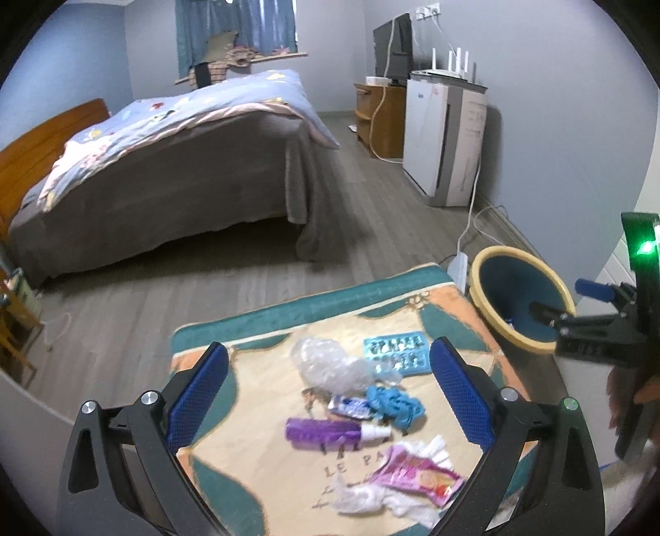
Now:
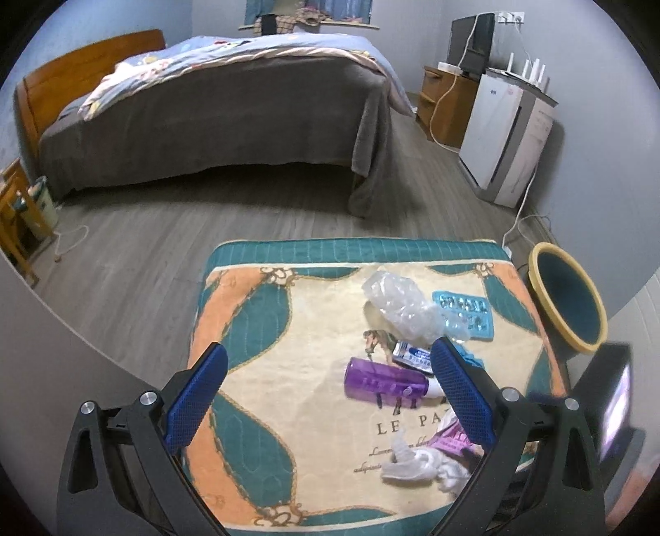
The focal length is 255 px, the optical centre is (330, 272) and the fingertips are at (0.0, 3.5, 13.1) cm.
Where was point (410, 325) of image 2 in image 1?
[335, 383]
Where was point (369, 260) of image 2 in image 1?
[300, 323]
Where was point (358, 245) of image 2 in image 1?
[288, 310]
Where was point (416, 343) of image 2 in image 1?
[348, 394]
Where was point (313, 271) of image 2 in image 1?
[251, 344]
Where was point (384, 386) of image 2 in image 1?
[319, 438]
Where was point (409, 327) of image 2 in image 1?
[334, 384]
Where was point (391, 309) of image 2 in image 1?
[315, 372]
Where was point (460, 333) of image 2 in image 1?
[392, 376]
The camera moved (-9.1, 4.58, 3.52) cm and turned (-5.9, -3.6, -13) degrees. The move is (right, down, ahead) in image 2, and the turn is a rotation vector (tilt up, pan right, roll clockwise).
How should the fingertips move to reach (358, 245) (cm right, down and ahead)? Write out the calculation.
Same point in image 1: (288, 310)
Lens distortion: small
Without the rotation = (288, 310) rotated by (5.9, 3.6, 13) degrees = (300, 275)
Parallax in x = 300 - 358 = -58 px
Pixels from centre = 300 - 330 = -30 px
Depth = (focal length * move right - pixels from centre * move ahead) / parallax = (255 * (-9.1) - (-30) * 3.52) / (-58) = (-2320.5 - (-105.6)) / (-58) = -2214.9 / (-58) = 38.2 cm
Right of the camera = (x - centre x) * depth / focal length = (358 - 330) * 38.2 / 255 = 4.2 cm
Down from the camera = (y - centre y) * depth / focal length = (245 - 272) * 38.2 / 255 = -4.0 cm
From the fingertips = (right, down, depth) - fingertips = (4.2, -4.0, 38.2) - (0.0, 3.5, 13.1) = (4.2, -7.5, 25.1) cm
Would the fingertips close on that exact spot? no
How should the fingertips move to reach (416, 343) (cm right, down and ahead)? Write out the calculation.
Same point in image 1: (348, 394)
Lens distortion: too large to triangulate
Depth by eye: about 28.4 cm
Right of the camera: about 10.2 cm
Down from the camera: about 8.5 cm
From the fingertips = (right, down, depth) - fingertips = (10.2, 8.5, 28.4) - (0.0, 3.5, 13.1) = (10.2, 5.0, 15.3) cm
Would the fingertips close on that exact spot? no
